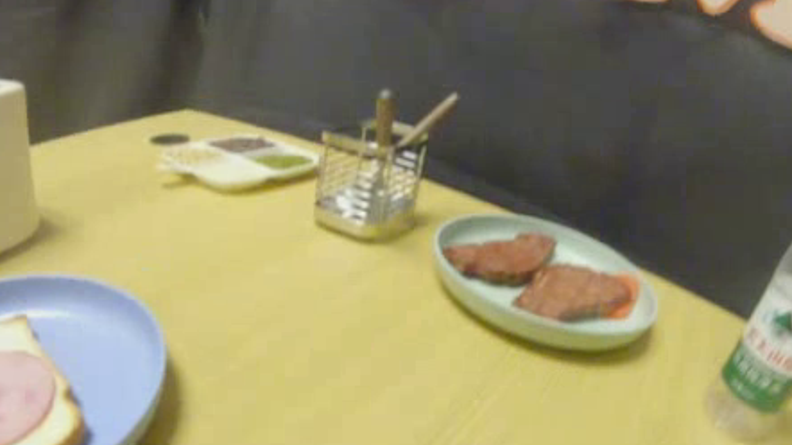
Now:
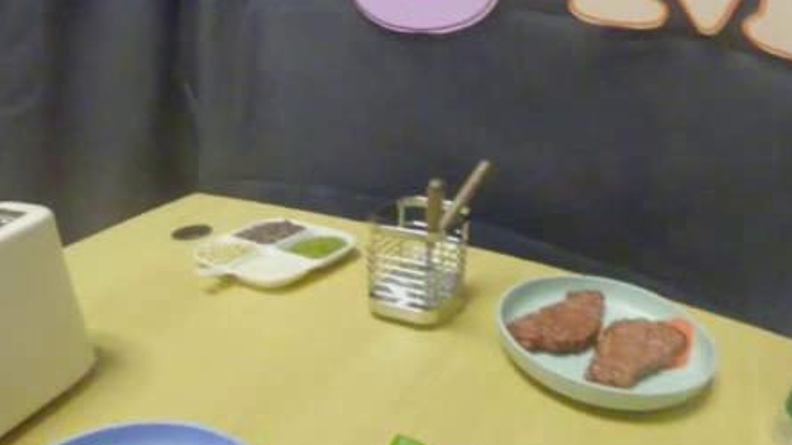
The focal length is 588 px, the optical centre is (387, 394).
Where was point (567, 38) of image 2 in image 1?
[572, 4]
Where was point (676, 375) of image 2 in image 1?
[610, 324]
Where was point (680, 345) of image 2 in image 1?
[621, 298]
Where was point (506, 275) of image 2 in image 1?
[459, 209]
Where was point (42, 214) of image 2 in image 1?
[14, 88]
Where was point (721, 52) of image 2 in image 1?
[725, 35]
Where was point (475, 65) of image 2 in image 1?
[479, 20]
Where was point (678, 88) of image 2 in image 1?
[674, 64]
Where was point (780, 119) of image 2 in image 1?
[773, 105]
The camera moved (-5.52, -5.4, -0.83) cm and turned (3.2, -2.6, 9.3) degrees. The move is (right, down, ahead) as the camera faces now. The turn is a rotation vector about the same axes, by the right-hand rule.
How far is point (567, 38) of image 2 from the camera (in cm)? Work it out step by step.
Same point in image 1: (572, 4)
Lens distortion: too large to triangulate
Depth ≈ 57.3 cm
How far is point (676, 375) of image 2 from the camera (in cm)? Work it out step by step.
Same point in image 1: (610, 324)
Lens distortion: too large to triangulate
Depth ≈ 46.7 cm
